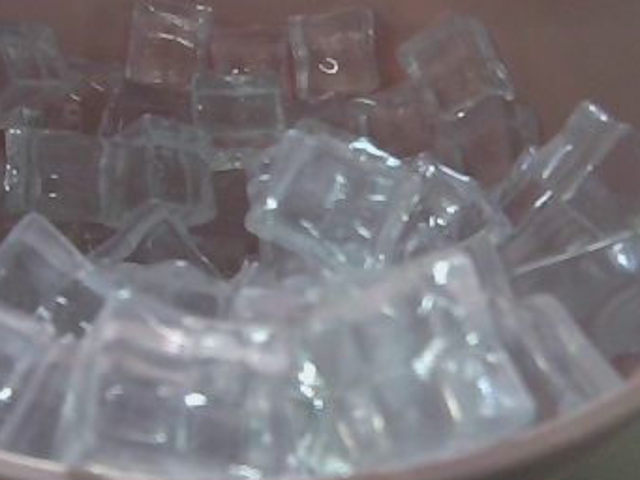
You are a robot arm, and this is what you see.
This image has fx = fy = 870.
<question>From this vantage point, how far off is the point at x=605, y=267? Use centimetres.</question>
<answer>16.9 centimetres</answer>
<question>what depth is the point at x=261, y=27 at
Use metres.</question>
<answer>0.249 metres</answer>
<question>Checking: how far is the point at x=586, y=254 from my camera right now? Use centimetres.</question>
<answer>17.2 centimetres</answer>
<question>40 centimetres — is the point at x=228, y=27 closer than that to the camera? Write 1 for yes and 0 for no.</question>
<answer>1</answer>
